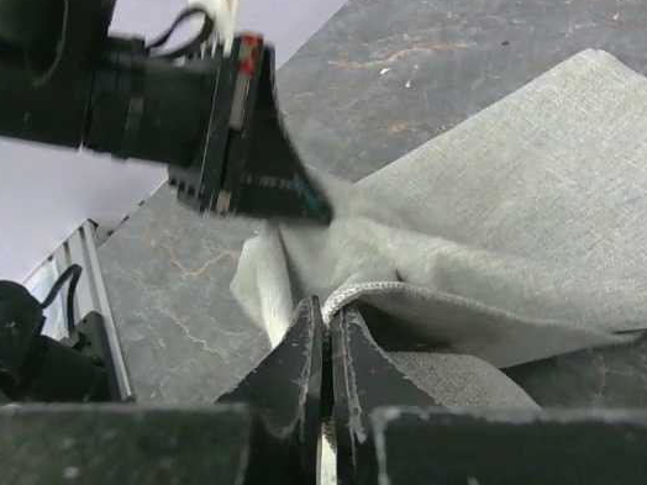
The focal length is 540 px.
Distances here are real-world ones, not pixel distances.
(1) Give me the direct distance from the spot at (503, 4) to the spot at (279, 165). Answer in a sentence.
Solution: That's roughly 12.2 inches.
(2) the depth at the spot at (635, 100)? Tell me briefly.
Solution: Somewhere near 13.8 inches.
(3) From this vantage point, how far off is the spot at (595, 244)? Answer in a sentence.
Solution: The depth is 12.1 inches.
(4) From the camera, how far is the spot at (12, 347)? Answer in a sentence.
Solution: The depth is 16.5 inches.
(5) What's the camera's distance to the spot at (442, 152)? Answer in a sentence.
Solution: I'd estimate 16.7 inches.
